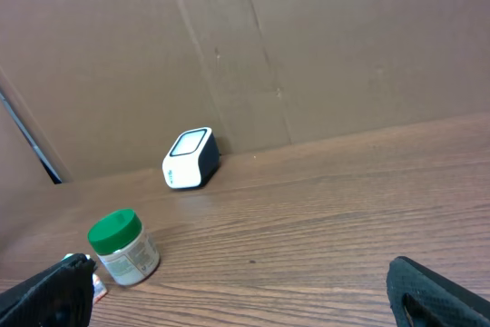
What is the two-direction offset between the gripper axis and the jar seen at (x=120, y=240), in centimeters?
left by 16.1 centimetres, then down by 17.0 centimetres

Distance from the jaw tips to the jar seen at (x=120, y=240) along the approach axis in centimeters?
roughly 22.1 centimetres

